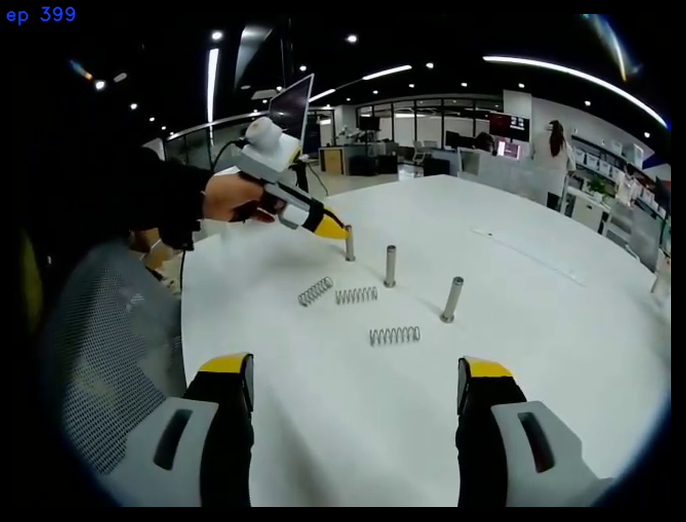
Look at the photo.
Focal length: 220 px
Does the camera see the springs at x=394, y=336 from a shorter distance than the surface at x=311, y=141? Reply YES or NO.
YES

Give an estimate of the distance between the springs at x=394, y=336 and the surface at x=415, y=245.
Somewhere around 20.9 centimeters.

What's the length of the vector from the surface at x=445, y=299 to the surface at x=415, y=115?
About 605.8 centimeters, straight-line.

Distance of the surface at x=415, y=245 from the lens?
Roughly 38.3 centimeters.

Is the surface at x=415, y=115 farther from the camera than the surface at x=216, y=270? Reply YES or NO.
YES

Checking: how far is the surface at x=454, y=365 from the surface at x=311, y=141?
It comes to 626.1 centimeters.

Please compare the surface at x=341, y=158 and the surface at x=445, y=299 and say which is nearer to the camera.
The surface at x=445, y=299 is nearer.

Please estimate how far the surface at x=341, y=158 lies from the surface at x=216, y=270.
I'd say 484.5 centimeters.

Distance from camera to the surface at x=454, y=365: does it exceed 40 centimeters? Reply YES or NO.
NO

